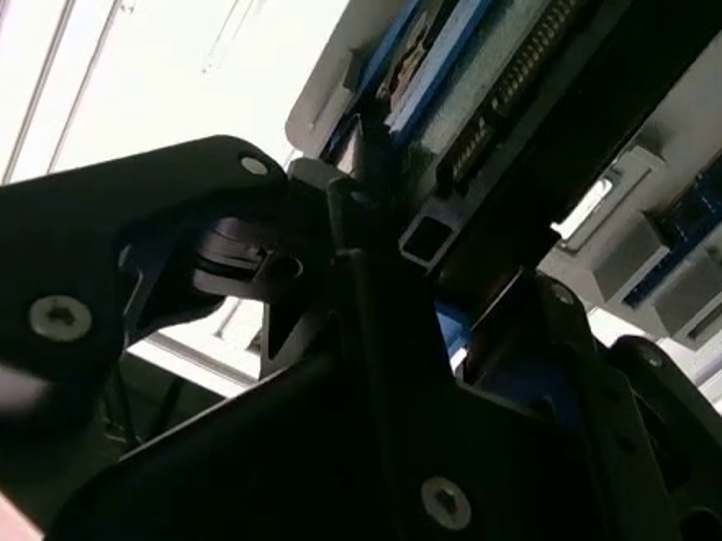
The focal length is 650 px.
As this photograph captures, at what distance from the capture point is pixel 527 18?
0.358ft

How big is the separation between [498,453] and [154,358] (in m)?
0.29

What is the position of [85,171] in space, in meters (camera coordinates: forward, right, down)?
(0.089, -0.038, -0.014)

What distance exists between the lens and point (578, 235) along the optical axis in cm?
26.6

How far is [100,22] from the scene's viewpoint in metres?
0.25

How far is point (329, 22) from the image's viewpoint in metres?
0.24

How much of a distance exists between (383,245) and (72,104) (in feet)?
0.71

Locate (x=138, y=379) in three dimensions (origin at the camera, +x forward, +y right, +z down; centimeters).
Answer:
(143.7, -48.1, 23.4)

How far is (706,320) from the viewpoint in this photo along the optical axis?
0.911ft

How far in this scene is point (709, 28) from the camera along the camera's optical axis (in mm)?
96

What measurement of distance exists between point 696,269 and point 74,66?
0.28m

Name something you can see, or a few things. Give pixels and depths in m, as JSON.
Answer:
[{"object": "disk", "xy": [564, 13], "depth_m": 0.101}]

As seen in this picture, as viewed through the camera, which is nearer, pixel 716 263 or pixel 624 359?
pixel 624 359

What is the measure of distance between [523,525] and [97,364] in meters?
0.05

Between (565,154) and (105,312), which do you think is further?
(565,154)

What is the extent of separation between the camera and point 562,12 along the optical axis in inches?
3.98

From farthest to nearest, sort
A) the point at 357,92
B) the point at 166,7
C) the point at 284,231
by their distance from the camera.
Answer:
the point at 166,7
the point at 357,92
the point at 284,231

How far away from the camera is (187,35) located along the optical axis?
9.82 inches
